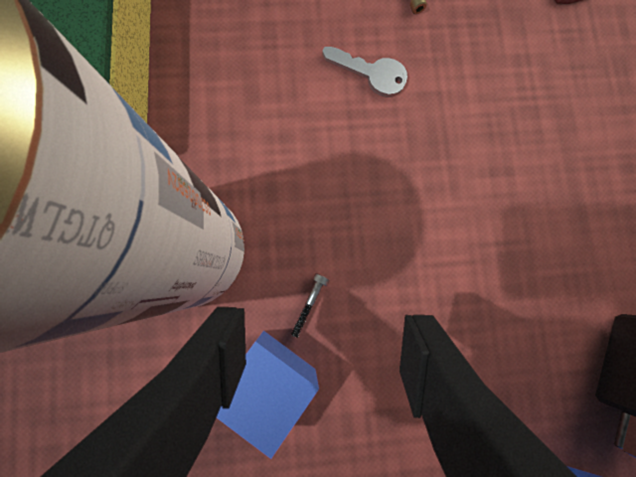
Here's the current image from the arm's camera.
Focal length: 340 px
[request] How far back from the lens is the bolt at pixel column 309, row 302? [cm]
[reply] Around 15 centimetres.
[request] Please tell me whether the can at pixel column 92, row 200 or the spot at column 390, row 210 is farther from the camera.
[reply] The spot at column 390, row 210 is the farther one.
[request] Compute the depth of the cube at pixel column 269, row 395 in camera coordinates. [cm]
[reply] Maybe 13 centimetres.
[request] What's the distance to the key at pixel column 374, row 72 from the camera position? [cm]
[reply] It's about 17 centimetres away.
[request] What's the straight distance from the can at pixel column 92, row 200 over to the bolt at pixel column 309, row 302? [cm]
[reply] Around 12 centimetres, point to point.
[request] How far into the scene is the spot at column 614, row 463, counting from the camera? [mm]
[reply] I'd estimate 158 millimetres.
